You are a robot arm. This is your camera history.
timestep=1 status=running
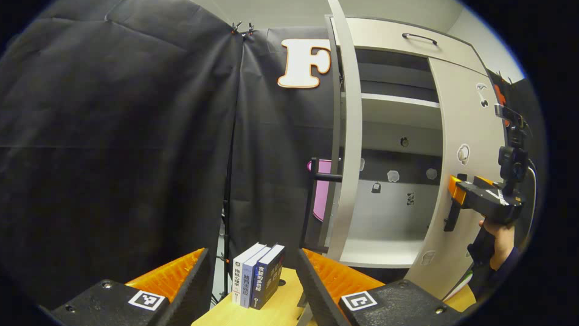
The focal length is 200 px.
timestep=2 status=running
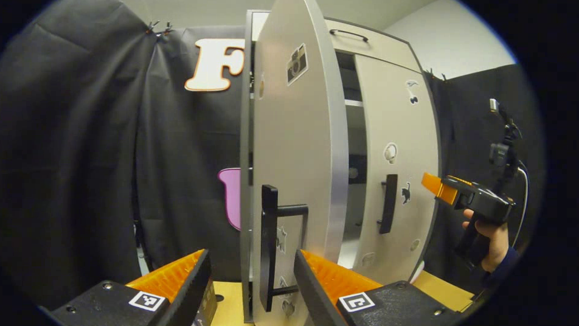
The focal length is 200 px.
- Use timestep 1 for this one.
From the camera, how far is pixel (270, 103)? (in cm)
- 77cm
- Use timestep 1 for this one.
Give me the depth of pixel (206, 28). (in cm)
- 51cm
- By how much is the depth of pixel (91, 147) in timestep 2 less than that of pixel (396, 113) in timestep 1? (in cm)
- 18cm
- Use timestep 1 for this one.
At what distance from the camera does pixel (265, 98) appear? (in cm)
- 77cm
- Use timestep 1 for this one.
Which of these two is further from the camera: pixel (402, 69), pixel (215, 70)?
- Pixel (215, 70)
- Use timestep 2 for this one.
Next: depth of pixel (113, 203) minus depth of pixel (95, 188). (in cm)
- 7cm
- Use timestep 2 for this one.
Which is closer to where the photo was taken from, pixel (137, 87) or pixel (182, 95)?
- Pixel (137, 87)
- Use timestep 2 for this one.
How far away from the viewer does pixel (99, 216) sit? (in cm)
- 33cm
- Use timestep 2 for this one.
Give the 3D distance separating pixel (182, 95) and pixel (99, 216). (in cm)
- 55cm
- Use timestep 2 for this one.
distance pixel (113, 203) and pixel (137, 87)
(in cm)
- 46cm
